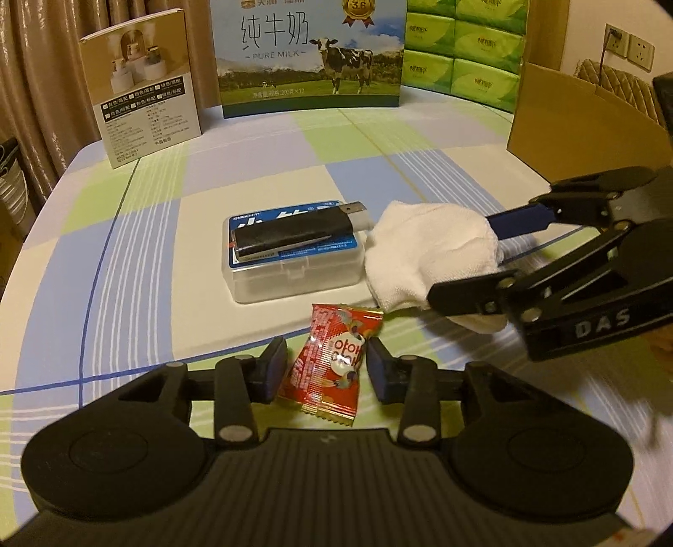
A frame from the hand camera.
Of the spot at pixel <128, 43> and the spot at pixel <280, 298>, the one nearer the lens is the spot at pixel <280, 298>.
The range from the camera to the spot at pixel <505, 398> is 3 inches.
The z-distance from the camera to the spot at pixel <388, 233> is 8 inches.
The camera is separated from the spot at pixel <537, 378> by 6 inches.
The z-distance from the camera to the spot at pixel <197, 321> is 7 inches.
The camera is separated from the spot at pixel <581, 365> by 6 inches.
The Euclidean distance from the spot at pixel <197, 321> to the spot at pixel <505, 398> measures 7 inches.
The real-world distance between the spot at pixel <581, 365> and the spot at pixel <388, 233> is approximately 6 inches.
